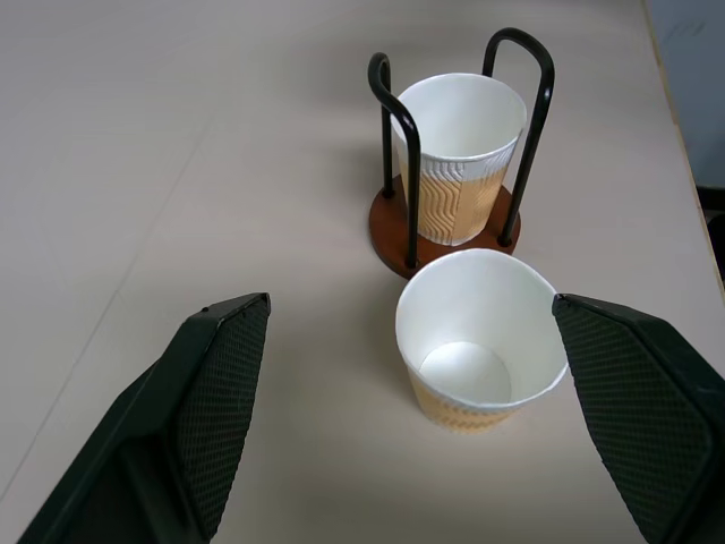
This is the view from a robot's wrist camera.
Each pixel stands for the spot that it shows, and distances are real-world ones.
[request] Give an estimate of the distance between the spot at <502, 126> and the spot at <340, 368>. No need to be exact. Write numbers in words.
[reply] Seventeen centimetres
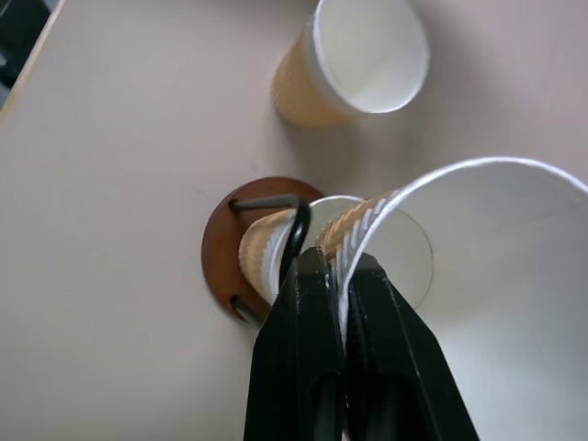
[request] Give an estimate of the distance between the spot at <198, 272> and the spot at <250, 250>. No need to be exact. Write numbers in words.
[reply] Five centimetres
